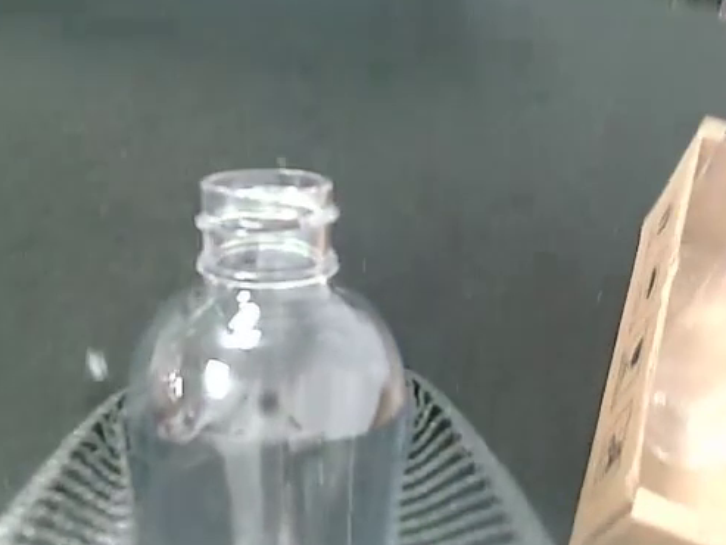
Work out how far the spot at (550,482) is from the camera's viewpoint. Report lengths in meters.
0.210m
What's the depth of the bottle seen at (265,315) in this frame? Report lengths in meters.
0.100m
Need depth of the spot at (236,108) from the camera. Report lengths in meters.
0.313m
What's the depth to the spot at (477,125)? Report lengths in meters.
0.308m
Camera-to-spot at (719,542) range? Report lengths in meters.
0.160m
